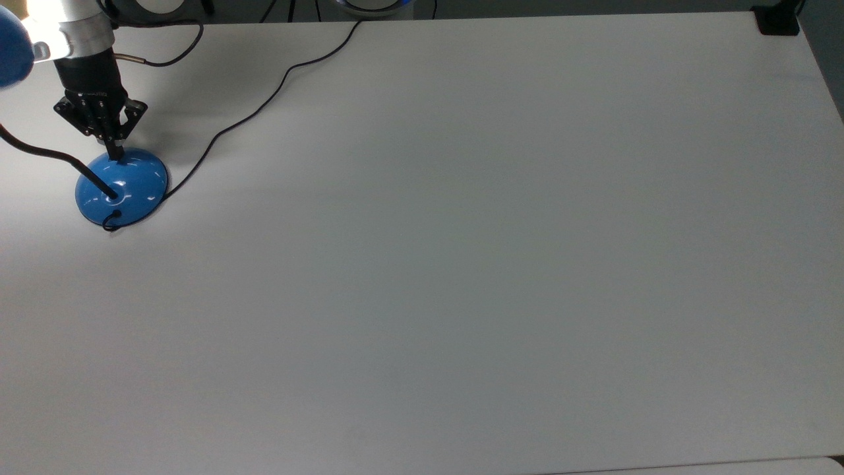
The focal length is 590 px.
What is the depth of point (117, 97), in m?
0.82
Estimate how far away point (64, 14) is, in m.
0.71
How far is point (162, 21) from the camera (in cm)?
70.9
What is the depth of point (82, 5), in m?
0.72
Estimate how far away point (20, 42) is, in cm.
71.0
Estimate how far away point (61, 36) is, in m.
0.72
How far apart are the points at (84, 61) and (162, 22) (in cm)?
14.1
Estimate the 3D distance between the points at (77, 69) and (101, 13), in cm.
8.0
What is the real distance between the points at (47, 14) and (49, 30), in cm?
1.9
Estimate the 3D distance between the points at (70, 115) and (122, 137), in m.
0.07
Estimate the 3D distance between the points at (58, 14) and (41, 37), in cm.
3.5
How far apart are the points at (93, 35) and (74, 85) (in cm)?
7.8
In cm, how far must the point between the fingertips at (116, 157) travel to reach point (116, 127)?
5.2
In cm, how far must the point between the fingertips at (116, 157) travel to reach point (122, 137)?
5.7
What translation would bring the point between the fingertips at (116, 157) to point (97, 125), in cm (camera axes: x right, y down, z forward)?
0.1, -3.8, -5.5
